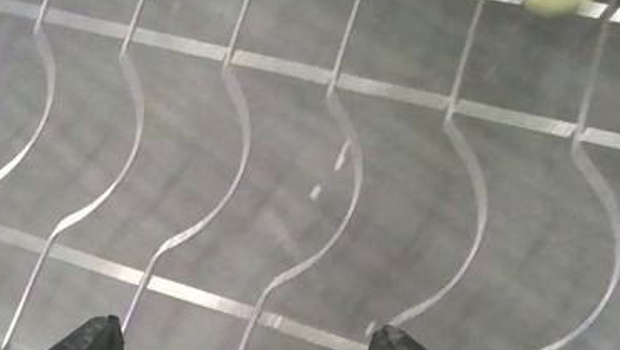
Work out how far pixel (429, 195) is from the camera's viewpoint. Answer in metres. 0.270
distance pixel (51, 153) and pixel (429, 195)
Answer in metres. 0.157
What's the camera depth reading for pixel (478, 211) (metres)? 0.265
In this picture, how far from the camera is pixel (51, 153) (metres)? 0.302
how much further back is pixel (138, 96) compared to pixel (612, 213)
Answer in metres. 0.046
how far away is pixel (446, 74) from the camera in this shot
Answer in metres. 0.286
